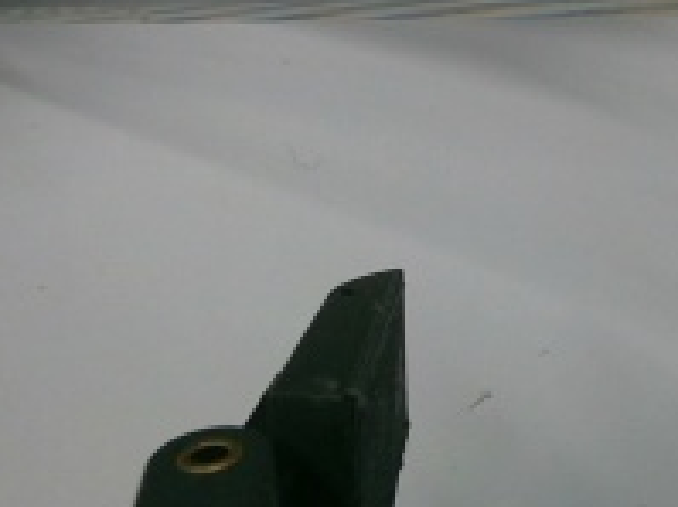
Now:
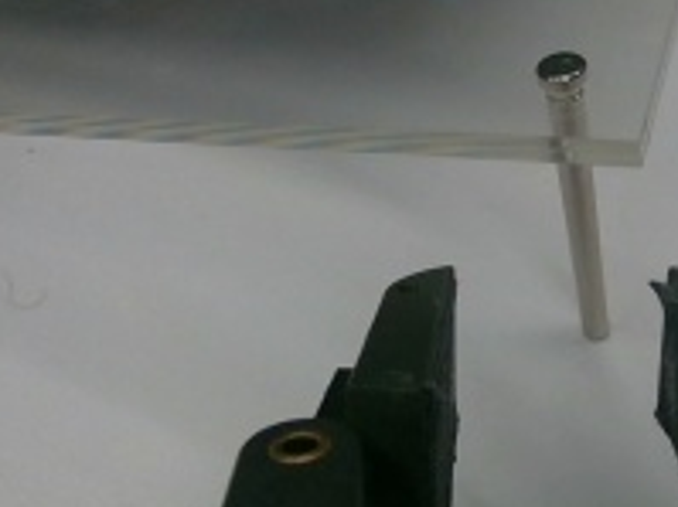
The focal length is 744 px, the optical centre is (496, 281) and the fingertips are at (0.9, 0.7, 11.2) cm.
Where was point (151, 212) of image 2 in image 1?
[392, 105]
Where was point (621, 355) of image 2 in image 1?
out of view
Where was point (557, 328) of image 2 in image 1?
out of view
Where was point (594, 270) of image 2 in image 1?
out of view
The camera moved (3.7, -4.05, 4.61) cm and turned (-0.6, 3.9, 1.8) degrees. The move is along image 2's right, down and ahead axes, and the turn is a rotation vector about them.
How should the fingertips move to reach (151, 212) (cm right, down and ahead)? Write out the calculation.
In image 1: (392, 105)
Lens distortion: small
With the camera's turn undone = (392, 105) rotated by (0.6, -3.9, -1.8) degrees = (334, 99)
Shift in x = 334 - 151 = 183 px
Pixels from centre = 334 - 496 = -162 px
Depth = (focal length * move right - pixels from centre * move ahead) / shift = (744 * 3.7 - (-162) * 4.61) / 183 = (2752.8 - (-746.82)) / 183 = 3499.62 / 183 = 19.1 cm
Right of the camera = (x - centre x) * depth / focal length = (151 - 496) * 19.1 / 744 = -8.9 cm
Down from the camera = (y - centre y) * depth / focal length = (212 - 281) * 19.1 / 744 = -1.8 cm
From the fingertips = (right, down, depth) - fingertips = (-8.9, -1.8, 19.1) - (0.9, 0.7, 11.2) = (-9.8, -2.5, 7.9) cm
Would closing now pinch that exact spot? no
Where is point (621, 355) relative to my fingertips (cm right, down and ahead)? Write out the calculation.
In image 1: out of view, so can't triangulate
Depth by eye ≈ 16.2 cm
Right of the camera = (x - centre x) * depth / focal length = (621 - 496) * 16.2 / 744 = 2.7 cm
Down from the camera = (y - centre y) * depth / focal length = (355 - 281) * 16.2 / 744 = 1.6 cm
From the fingertips = (right, down, depth) - fingertips = (2.7, 1.6, 16.2) - (0.9, 0.7, 11.2) = (1.8, 0.9, 5.0) cm
Would closing now pinch that exact spot? no
